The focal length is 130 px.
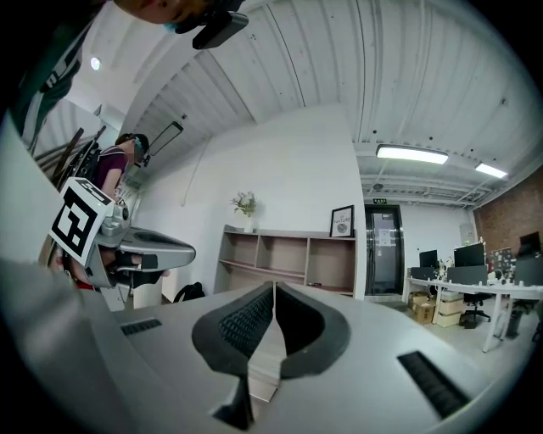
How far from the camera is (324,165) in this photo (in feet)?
3.141

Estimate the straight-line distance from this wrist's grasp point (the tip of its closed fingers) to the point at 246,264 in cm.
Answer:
84.9

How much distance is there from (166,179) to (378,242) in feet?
17.564

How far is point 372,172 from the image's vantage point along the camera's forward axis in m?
2.107

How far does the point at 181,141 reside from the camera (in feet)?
6.413

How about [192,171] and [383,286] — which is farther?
[383,286]

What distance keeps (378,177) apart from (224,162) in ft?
8.963

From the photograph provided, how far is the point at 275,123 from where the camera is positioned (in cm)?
136.6

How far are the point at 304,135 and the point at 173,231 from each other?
1962 mm

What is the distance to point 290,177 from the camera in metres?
1.036

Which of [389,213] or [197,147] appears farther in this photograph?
[389,213]

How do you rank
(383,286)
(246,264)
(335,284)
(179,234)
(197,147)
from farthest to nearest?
(383,286), (197,147), (179,234), (246,264), (335,284)

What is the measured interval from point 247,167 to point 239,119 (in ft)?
3.445

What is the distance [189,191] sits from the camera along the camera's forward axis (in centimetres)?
156.6

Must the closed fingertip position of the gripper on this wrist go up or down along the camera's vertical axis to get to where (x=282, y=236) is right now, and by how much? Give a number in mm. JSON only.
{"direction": "down", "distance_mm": 65}

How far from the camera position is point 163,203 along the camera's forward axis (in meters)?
1.836

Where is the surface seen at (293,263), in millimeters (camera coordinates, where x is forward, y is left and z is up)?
(821, -130, -301)

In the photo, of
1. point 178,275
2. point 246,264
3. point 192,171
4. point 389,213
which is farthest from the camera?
point 389,213

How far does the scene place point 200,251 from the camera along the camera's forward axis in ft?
3.792

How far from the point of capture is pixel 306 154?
1.052 meters

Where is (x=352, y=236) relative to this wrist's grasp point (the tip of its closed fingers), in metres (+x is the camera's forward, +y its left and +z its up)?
(0.530, -0.442, -0.051)

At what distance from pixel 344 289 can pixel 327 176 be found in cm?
78.7

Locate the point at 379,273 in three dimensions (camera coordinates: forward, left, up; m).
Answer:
(2.667, -2.821, -1.474)

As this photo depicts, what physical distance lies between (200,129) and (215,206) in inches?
63.89

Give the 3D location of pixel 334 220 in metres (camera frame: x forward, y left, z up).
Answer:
(0.781, -0.395, -0.017)

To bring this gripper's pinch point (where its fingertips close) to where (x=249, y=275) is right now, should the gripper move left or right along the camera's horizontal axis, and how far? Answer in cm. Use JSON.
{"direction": "left", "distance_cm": 17.0}

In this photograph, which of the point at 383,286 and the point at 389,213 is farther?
the point at 389,213
